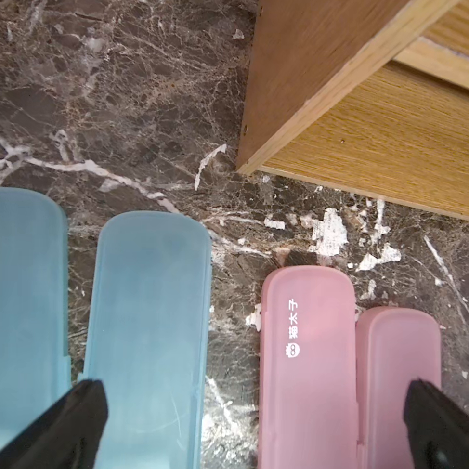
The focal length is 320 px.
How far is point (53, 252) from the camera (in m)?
0.20
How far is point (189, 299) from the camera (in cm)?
22.0
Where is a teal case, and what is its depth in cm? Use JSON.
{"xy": [150, 298], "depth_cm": 21.2}
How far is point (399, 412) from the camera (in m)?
0.26
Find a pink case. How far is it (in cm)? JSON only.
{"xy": [307, 426], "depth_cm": 23.3}
